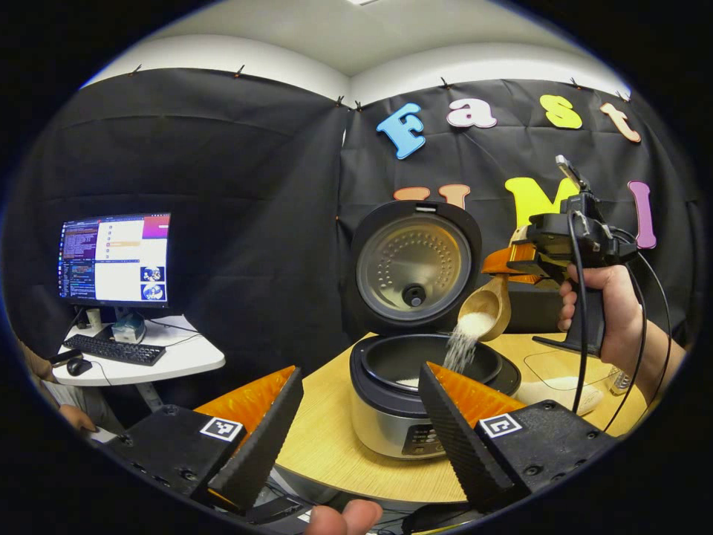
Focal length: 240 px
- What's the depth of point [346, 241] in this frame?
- 1024 millimeters.
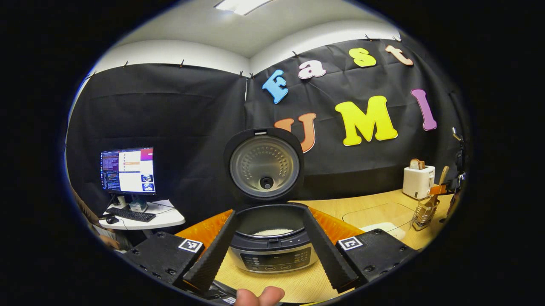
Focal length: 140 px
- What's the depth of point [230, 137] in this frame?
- 1015 millimeters.
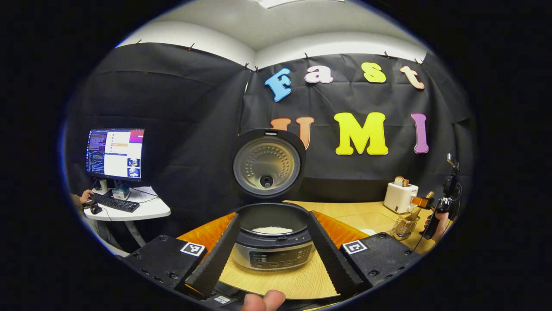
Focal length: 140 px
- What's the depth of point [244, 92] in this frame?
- 1097 millimeters.
